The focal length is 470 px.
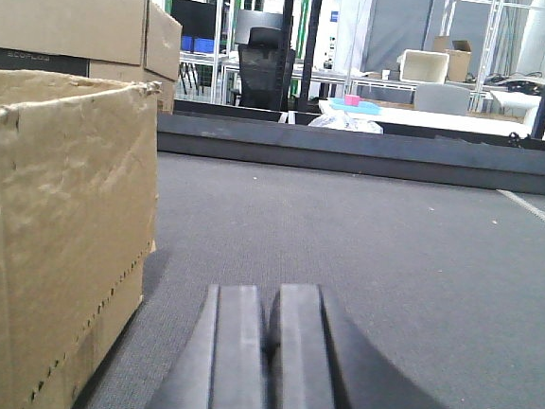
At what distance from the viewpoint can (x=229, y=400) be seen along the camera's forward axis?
7.6 centimetres

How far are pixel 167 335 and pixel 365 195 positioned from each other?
51.6 cm

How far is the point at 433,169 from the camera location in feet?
3.299

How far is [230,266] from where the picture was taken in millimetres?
517

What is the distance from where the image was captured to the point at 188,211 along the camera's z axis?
2.183 feet

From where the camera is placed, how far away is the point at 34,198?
19.2cm

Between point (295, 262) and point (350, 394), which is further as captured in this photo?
point (295, 262)

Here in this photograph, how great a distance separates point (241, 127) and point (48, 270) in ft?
2.863

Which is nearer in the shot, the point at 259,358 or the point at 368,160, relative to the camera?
the point at 259,358

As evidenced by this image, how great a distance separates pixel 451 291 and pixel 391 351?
14.5 cm

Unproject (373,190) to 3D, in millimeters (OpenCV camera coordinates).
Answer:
(184, -25, 857)

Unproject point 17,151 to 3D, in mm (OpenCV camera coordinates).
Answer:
(-96, -20, 176)

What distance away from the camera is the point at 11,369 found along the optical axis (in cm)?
19.0

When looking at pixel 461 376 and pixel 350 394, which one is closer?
pixel 350 394

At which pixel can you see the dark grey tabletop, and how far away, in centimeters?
[391, 245], 62.0 centimeters

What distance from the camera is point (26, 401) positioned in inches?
8.39

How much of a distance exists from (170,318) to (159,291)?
50 millimetres

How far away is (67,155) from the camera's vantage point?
8.75 inches
